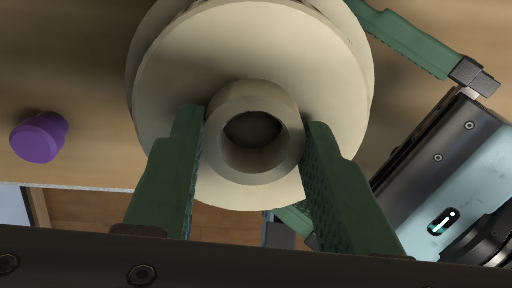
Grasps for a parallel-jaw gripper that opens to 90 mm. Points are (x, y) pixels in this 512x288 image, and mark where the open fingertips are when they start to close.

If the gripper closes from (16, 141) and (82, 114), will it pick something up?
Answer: Yes

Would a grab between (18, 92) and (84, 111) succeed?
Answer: No

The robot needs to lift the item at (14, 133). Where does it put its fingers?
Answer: [[16, 104], [80, 150]]

